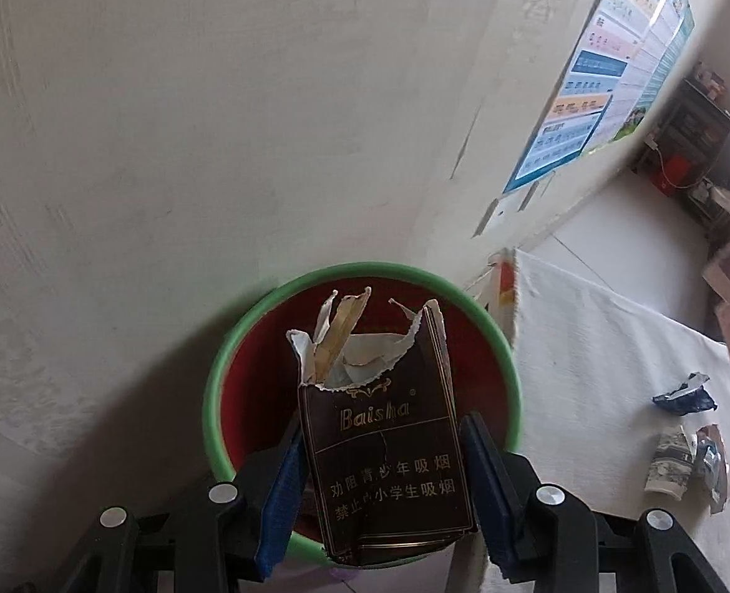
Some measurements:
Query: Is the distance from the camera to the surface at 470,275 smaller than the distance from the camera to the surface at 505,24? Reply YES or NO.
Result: NO.
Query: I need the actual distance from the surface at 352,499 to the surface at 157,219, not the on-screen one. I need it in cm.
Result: 18.7 centimetres.
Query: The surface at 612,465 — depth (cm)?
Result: 28.5 centimetres.
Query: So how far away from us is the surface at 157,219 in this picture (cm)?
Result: 19.9 centimetres.
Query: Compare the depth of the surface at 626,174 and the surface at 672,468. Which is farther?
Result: The surface at 626,174.
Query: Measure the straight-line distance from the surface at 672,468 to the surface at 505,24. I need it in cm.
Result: 44.7 centimetres.
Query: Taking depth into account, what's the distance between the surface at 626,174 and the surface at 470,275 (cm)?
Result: 166.6 centimetres.
